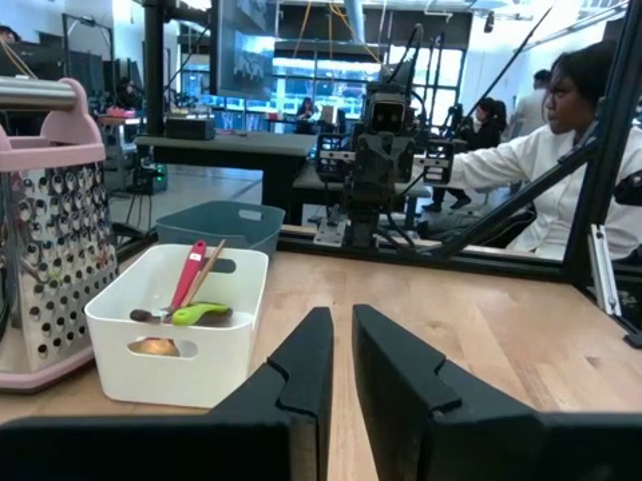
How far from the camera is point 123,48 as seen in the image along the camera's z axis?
4.712 meters

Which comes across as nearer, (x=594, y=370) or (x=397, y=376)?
(x=397, y=376)

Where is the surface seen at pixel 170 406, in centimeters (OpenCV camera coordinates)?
(-12.7, 14.1, 35.7)

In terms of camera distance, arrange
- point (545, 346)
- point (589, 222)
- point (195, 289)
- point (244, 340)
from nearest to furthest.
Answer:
point (244, 340) → point (195, 289) → point (545, 346) → point (589, 222)

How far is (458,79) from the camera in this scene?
14.451 ft

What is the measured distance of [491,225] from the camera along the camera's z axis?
728mm

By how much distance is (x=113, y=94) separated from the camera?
181.39 inches

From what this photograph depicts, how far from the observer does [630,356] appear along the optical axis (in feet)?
1.702

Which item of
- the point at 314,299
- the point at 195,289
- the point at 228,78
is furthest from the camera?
the point at 228,78

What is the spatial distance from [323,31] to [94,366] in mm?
4500

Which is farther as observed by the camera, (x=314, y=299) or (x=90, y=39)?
(x=90, y=39)

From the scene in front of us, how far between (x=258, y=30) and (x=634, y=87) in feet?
3.281

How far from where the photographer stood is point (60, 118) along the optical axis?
38.5 centimetres

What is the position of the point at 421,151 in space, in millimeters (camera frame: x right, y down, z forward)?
(139, -123, 611)

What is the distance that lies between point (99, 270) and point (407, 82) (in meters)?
0.481

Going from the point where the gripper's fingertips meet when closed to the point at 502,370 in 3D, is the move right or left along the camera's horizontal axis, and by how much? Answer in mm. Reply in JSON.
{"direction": "right", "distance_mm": 186}

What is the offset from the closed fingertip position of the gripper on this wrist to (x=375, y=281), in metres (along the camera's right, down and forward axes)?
(0.079, 0.043, 0.569)

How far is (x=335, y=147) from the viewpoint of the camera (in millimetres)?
625

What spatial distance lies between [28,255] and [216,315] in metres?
0.207

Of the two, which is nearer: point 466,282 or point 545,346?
point 545,346

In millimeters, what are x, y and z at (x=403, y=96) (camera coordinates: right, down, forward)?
(112, -197, 603)

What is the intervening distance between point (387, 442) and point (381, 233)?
0.729 m

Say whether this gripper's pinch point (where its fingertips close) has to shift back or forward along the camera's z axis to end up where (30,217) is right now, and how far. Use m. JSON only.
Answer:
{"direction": "forward", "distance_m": 0.215}

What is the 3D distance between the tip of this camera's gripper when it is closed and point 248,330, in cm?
25.7

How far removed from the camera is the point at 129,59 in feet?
15.477

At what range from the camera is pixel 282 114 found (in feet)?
13.413

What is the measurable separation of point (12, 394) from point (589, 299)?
2.443 feet
